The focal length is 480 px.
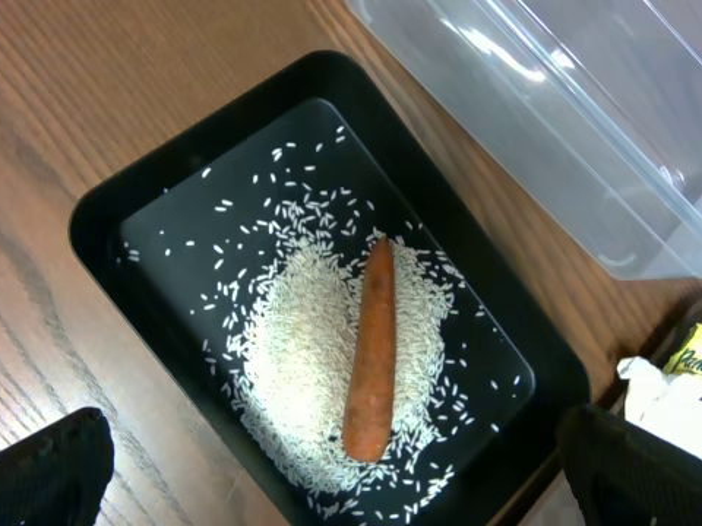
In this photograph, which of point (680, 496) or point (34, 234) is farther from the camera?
point (34, 234)

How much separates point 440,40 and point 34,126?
0.793 feet

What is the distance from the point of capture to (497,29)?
0.803 feet

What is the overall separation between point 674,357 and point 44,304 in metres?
0.404

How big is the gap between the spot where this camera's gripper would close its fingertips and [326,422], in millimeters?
197

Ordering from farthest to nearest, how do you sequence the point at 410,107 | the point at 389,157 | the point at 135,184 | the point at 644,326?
1. the point at 644,326
2. the point at 410,107
3. the point at 389,157
4. the point at 135,184

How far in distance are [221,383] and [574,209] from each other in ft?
0.827

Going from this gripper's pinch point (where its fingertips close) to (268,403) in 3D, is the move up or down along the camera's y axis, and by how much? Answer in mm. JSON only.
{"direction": "down", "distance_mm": 48}

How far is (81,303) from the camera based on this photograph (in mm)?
258

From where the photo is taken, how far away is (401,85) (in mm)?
329

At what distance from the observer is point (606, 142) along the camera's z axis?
9.81 inches

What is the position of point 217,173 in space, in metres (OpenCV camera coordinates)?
(-0.081, -0.054, 0.284)

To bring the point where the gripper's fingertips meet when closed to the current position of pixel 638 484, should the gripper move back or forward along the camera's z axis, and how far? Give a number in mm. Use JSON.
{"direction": "back", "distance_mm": 25}

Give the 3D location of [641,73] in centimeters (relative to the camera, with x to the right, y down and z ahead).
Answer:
(21.6, -14.1, 36.0)

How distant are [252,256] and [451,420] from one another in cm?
16.2

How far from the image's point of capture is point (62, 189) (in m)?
0.263

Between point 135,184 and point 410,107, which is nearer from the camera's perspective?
point 135,184

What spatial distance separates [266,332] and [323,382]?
4.5cm

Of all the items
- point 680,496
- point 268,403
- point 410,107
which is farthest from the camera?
point 410,107

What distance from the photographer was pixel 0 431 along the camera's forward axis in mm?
240

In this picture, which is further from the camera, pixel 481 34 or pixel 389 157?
pixel 389 157

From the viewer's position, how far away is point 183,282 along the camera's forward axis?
0.271 metres

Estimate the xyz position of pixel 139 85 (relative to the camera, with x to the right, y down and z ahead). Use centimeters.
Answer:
(-12.8, -10.8, 28.1)

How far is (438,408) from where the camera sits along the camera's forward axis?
30.3cm

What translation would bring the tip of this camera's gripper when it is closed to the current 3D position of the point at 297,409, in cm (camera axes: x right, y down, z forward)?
(-2.7, 5.3, 18.4)

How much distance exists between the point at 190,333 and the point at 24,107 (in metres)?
0.161

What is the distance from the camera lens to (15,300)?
0.818ft
